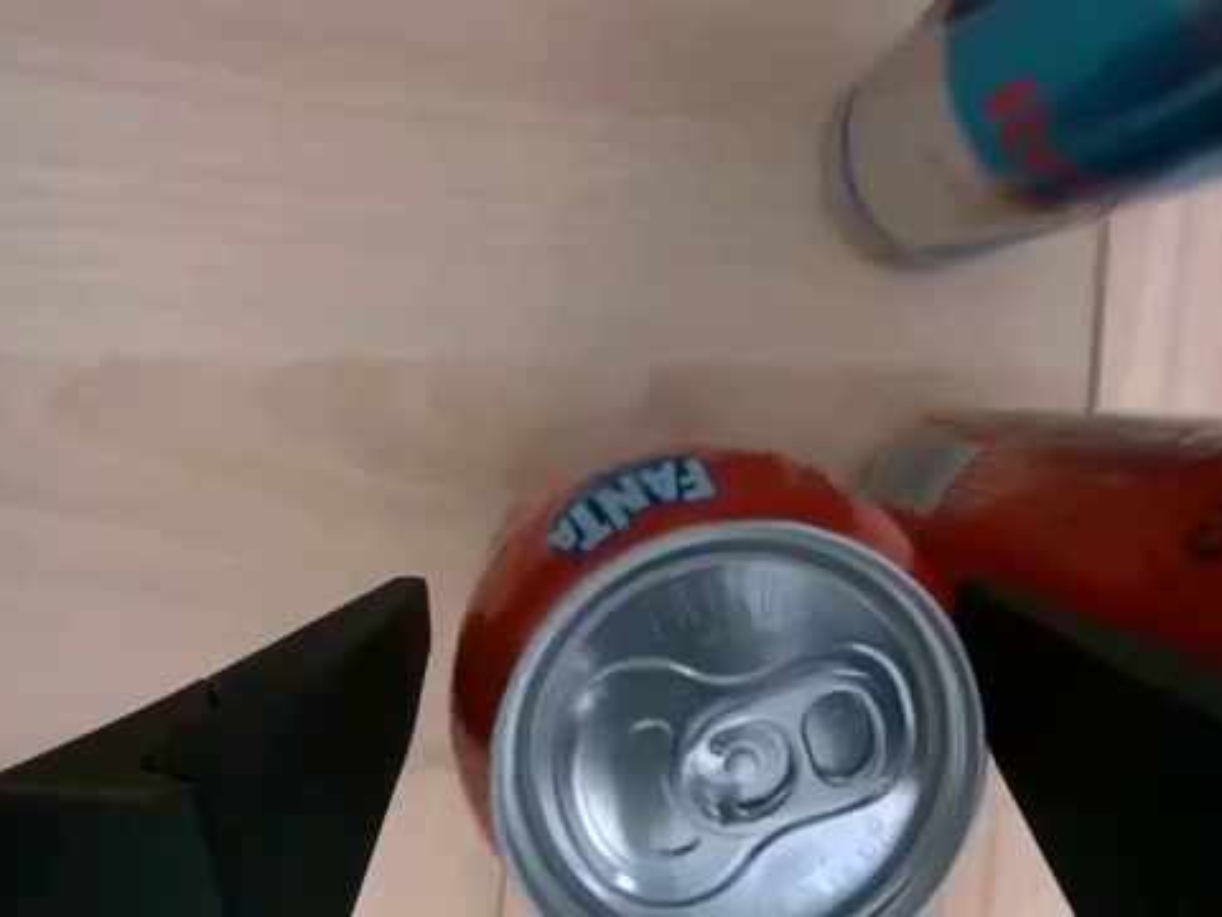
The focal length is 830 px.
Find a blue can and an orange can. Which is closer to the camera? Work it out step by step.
Blue can: pixel (1045, 110), depth ≈ 12.5 cm
Orange can: pixel (716, 701), depth ≈ 8.9 cm
Depths: 8.9 < 12.5
Closer to the camera: orange can
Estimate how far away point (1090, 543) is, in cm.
12.1
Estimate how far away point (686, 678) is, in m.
0.089
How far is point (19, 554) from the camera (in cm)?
19.9
